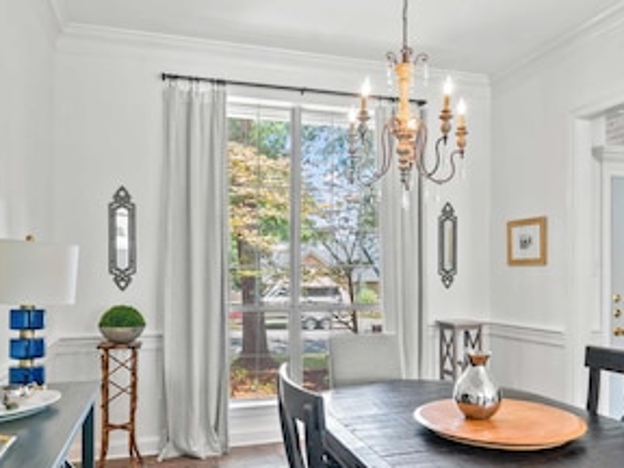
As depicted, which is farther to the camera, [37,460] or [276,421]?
[276,421]

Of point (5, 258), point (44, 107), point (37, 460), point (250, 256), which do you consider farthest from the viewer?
point (250, 256)

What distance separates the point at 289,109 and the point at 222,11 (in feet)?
2.93

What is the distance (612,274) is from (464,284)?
1.06m

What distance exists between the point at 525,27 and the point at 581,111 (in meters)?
0.66

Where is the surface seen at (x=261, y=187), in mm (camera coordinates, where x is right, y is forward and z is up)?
(-382, 4114, 316)

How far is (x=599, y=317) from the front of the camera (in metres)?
3.84

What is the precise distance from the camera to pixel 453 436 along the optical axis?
64.9 inches

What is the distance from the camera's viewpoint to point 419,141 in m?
2.75

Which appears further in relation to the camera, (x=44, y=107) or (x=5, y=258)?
(x=44, y=107)

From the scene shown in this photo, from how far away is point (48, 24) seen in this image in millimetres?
3472

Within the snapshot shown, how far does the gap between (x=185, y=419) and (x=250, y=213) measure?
154 centimetres

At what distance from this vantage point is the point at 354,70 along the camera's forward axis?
4341mm

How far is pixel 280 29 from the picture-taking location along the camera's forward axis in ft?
12.5

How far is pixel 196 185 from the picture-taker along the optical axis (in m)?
3.81

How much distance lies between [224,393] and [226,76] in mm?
2238

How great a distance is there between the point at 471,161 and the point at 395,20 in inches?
56.2

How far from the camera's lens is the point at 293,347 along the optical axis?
4072mm

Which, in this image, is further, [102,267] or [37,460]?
[102,267]

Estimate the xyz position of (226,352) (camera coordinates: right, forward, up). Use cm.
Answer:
(-60, 373, -84)

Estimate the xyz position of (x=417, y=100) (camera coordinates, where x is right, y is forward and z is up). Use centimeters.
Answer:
(77, 428, 96)

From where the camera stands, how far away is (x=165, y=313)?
368cm

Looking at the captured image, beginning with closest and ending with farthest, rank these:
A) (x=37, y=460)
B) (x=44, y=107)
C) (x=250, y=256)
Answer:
(x=37, y=460), (x=44, y=107), (x=250, y=256)
